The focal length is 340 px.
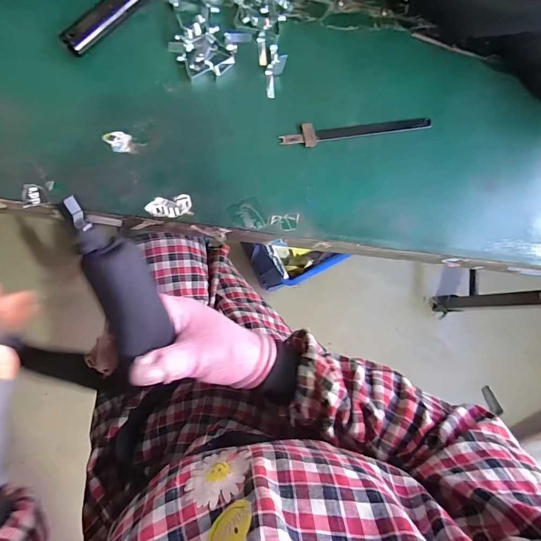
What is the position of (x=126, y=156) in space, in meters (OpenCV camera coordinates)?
(-0.142, -0.111, 0.329)

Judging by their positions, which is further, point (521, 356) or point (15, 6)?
point (521, 356)

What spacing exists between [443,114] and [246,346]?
0.344 m

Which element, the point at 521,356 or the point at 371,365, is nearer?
the point at 371,365

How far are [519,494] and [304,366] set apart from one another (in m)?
0.167

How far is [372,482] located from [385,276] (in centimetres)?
100.4

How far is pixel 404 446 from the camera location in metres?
0.312

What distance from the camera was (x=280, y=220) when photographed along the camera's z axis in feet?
1.159

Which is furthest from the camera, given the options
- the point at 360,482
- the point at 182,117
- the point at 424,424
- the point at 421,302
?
the point at 421,302

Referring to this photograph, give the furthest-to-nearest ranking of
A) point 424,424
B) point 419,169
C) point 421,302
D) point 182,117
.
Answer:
1. point 421,302
2. point 419,169
3. point 182,117
4. point 424,424

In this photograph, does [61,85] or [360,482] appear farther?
[61,85]

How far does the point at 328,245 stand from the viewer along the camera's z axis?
0.388 metres

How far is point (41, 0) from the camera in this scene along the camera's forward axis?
0.329 metres

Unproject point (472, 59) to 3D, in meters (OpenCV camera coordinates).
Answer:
(0.233, -0.246, 0.430)

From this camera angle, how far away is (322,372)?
296 mm

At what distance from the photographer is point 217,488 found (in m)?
0.226

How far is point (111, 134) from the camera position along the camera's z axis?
329 mm

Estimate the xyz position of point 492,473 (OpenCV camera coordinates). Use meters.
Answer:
(0.161, 0.148, 0.256)

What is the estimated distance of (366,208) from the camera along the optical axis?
1.253 ft

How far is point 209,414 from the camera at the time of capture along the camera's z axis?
36.1 cm

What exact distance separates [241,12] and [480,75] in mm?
284

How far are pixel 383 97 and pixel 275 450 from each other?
37.9 cm

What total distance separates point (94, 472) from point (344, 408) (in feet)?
0.880
